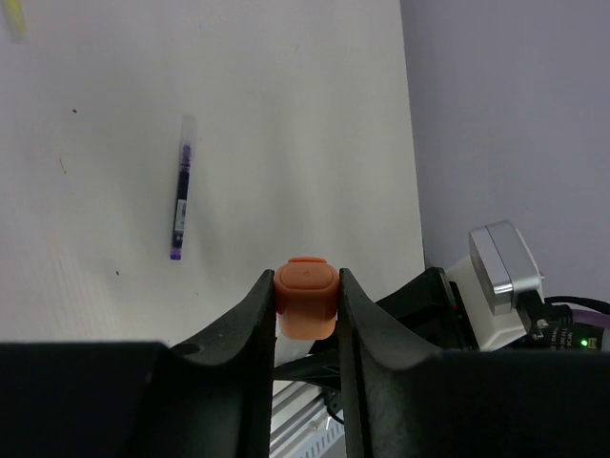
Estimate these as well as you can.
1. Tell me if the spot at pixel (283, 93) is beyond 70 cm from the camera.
no
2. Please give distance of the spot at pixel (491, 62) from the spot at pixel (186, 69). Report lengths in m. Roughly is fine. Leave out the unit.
0.54
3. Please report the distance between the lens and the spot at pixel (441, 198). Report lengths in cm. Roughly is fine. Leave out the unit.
76
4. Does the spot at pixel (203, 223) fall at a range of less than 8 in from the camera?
no
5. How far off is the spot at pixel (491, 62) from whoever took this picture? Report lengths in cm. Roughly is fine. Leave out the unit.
65
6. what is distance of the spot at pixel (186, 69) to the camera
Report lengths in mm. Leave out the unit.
366
